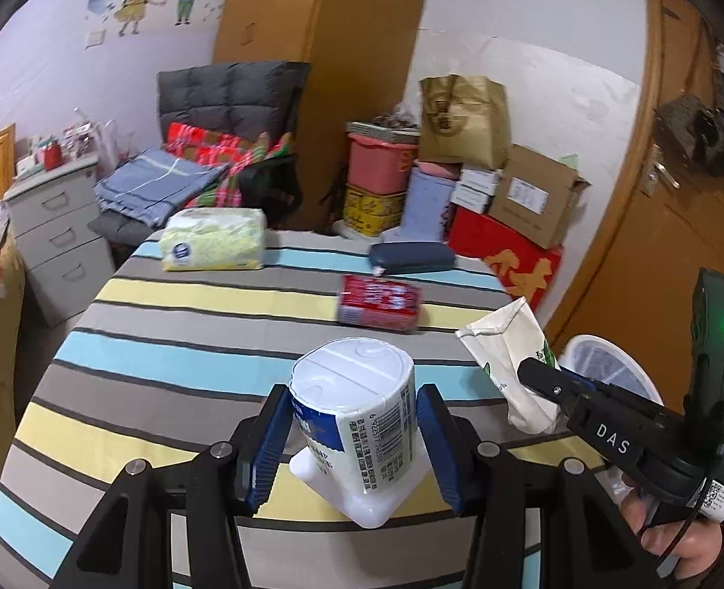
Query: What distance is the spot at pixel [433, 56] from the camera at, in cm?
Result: The spot at pixel [433, 56] sits about 95 centimeters away.
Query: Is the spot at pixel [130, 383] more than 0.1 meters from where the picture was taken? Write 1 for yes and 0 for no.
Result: 1
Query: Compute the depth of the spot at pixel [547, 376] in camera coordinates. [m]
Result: I'd estimate 0.15 meters.
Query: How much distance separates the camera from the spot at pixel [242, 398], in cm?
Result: 22 centimeters.
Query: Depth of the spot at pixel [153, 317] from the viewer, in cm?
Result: Estimated at 27 centimeters.
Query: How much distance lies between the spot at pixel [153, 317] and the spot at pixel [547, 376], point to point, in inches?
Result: 14 inches or so.
